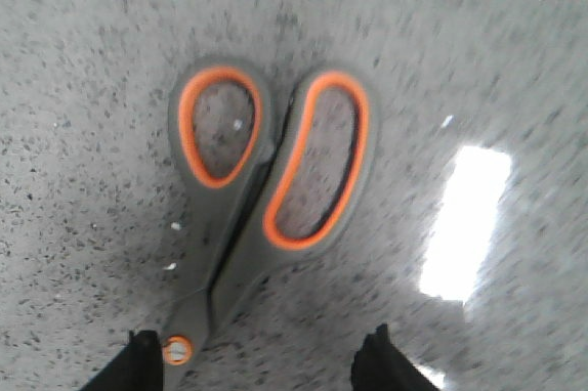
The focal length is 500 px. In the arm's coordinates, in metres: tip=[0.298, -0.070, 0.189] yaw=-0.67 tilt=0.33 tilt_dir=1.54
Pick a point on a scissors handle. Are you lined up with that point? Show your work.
Scissors handle: pixel (263, 250)
Where the gripper would land: (294, 298)
Offset right in the picture: about -0.011 m
Offset up in the picture: about 0.019 m
Picture right, in the arm's axes = (cos(yaw), sin(yaw)) = (cos(-0.67), sin(-0.67)) = (0.784, -0.621)
Picture up, in the arm's axes = (-sin(yaw), cos(yaw)) = (0.621, 0.784)
Move = offset right * picture right + offset up * picture up = -0.011 * (0.784, -0.621) + 0.019 * (0.621, 0.784) = (0.003, 0.022) m
Goal = tip + move = (0.298, -0.070) + (0.003, 0.022) = (0.301, -0.048) m
Length of the move = sqrt(0.003^2 + 0.022^2) = 0.022 m
Lined up (within 0.02 m)? 0.022 >= 0.02, so no
